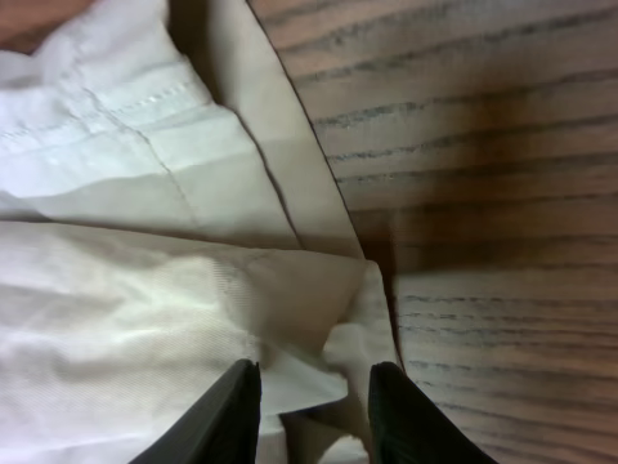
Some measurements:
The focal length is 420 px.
Q1. quick q: pixel column 616, row 308 under 8.1 in from the cam? Return a boolean.
A1. true

Q2. Quick one: depth of pixel column 569, row 88? Tell me briefly.
A2. It's 3.6 in away.

Q3. Looking at this photo, what's the depth of pixel column 435, row 152? Tell me briefly.
A3. Close to 4.1 in.

